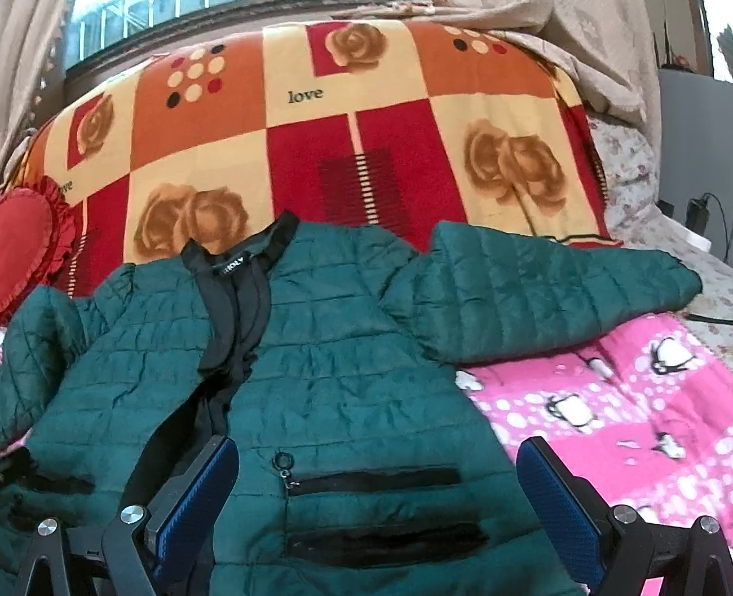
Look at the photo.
Query: How far is the rose-pattern blanket at (370,140) from where the picture was taken? Tell me briefly. Don't guess: give "null" if it isn't shown.
Result: 48.6cm.
